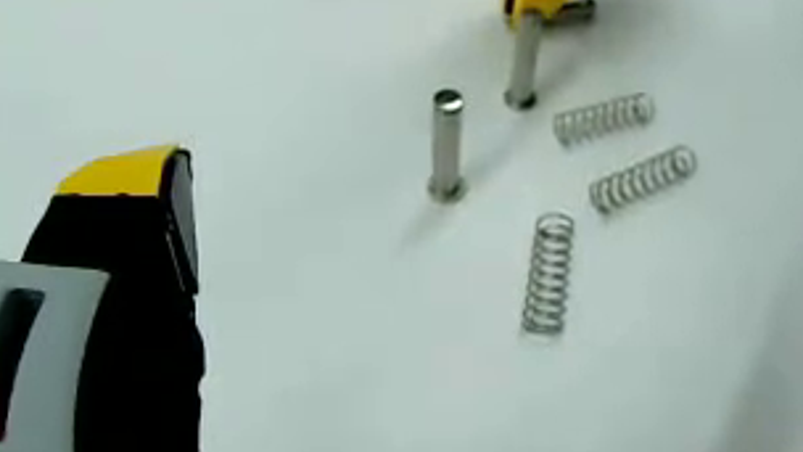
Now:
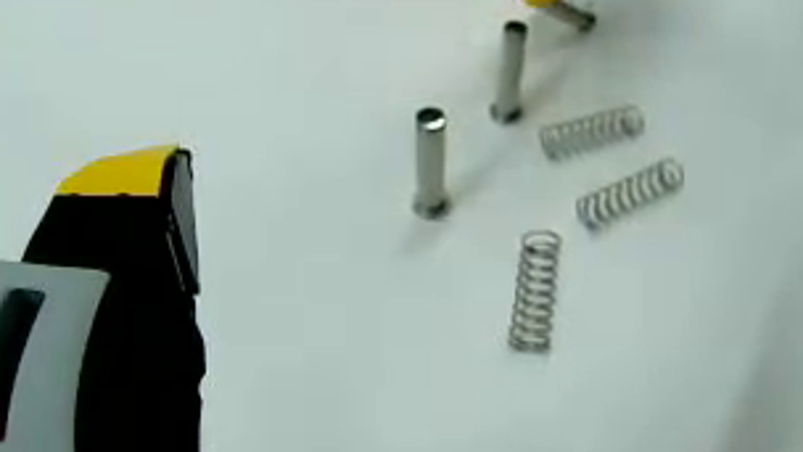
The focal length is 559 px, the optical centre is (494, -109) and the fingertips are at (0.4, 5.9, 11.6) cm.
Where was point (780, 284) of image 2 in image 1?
[782, 281]
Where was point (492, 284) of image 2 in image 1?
[504, 268]
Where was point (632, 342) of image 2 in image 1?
[644, 326]
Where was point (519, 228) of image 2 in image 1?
[532, 212]
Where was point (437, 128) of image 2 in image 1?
[453, 109]
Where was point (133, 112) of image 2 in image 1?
[141, 99]
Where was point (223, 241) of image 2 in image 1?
[227, 234]
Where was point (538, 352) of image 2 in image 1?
[551, 335]
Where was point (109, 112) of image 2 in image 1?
[117, 99]
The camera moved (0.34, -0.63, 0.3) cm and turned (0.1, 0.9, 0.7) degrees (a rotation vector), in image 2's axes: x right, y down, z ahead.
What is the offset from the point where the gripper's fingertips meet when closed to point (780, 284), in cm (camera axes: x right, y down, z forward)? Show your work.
In image 1: (782, 281)
Lens distortion: too large to triangulate
Estimated depth ≈ 17.5 cm
Right of the camera ≈ 12.5 cm
Down from the camera ≈ 17.1 cm
Offset = (right, down, depth) - fingertips = (12.5, 17.1, 17.5) - (0.4, 5.9, 11.6) = (12.1, 11.2, 5.9) cm
Would the fingertips close on that exact spot? no
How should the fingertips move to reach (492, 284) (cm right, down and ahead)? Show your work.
In image 1: (504, 268)
Lens distortion: too large to triangulate
Estimated depth ≈ 18.5 cm
Right of the camera ≈ -0.1 cm
Down from the camera ≈ 15.8 cm
Offset = (right, down, depth) - fingertips = (-0.1, 15.8, 18.5) - (0.4, 5.9, 11.6) = (-0.5, 9.9, 6.9) cm
Would the fingertips close on that exact spot? no
